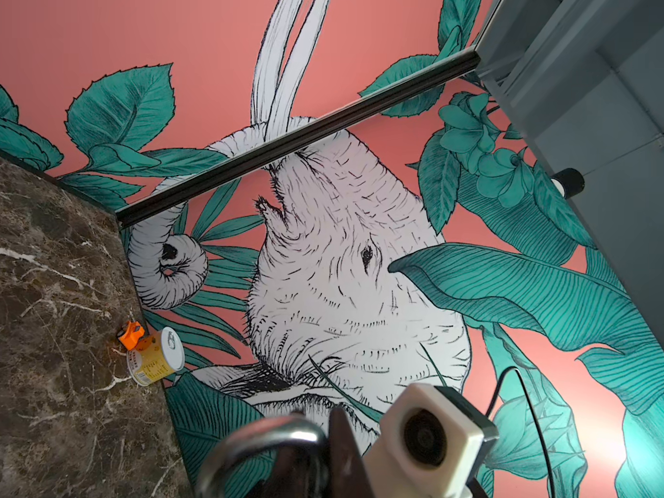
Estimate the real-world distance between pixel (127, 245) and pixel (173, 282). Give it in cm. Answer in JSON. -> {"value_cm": 14.7}
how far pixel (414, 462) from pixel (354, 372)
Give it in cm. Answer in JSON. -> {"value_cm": 56.9}
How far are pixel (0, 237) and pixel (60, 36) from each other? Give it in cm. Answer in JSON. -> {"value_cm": 24.8}
